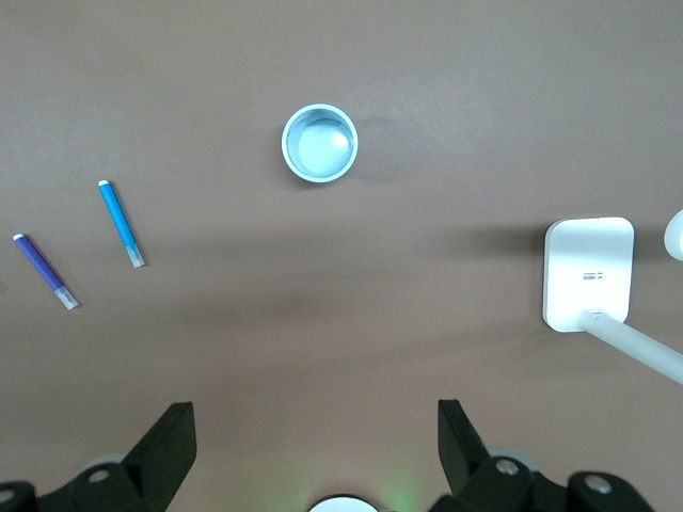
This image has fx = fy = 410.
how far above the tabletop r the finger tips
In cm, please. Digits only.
44.9
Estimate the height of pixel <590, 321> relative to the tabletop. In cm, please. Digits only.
4.3
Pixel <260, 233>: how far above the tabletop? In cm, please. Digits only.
0.0
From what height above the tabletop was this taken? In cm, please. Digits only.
59.5
